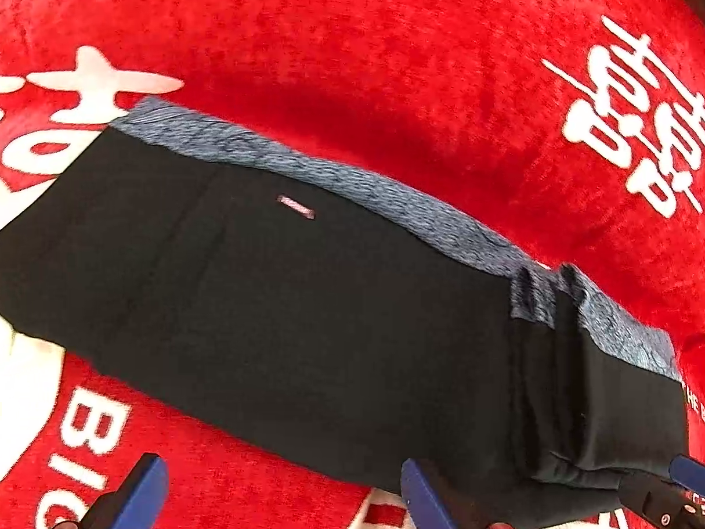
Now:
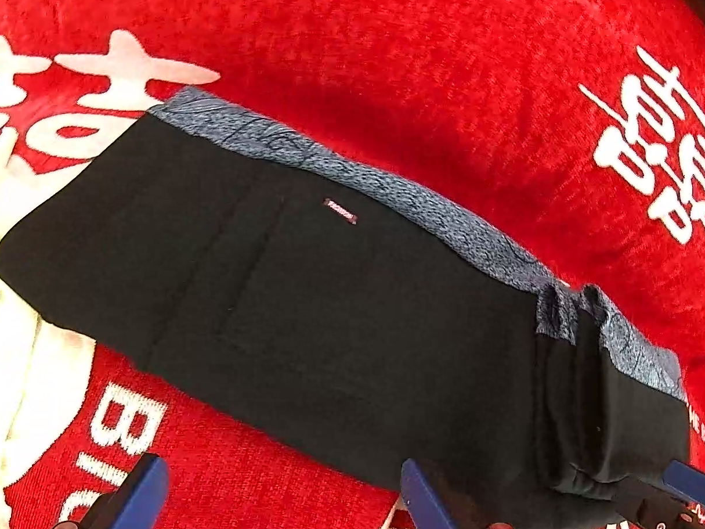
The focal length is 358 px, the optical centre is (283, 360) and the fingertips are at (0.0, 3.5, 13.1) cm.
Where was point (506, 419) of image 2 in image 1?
[481, 408]
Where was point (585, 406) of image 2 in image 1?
[567, 391]
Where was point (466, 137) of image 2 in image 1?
[428, 123]
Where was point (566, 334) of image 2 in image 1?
[543, 317]
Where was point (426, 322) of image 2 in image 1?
[390, 312]
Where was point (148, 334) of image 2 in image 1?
[109, 339]
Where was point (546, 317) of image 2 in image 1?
[522, 301]
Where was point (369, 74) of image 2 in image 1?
[325, 68]
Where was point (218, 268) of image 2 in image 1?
[174, 271]
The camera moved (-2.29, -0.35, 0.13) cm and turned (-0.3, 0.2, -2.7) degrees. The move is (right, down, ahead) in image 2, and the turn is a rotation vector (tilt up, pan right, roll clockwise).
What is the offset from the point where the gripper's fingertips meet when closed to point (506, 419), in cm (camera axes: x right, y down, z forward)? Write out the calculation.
In image 1: (481, 408)
Lens distortion: too large to triangulate
Depth ≈ 18.9 cm
Right of the camera ≈ 13.8 cm
Down from the camera ≈ 3.7 cm
Offset = (right, down, depth) - fingertips = (13.8, 3.7, 18.9) - (0.0, 3.5, 13.1) = (13.8, 0.2, 5.8) cm
Would closing now pinch that exact spot? no
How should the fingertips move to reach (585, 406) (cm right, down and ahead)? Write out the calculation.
In image 1: (567, 391)
Lens distortion: too large to triangulate
Depth ≈ 16.6 cm
Right of the camera ≈ 19.3 cm
Down from the camera ≈ 3.0 cm
Offset = (right, down, depth) - fingertips = (19.3, 3.0, 16.6) - (0.0, 3.5, 13.1) = (19.3, -0.5, 3.5) cm
Would closing now pinch that exact spot? no
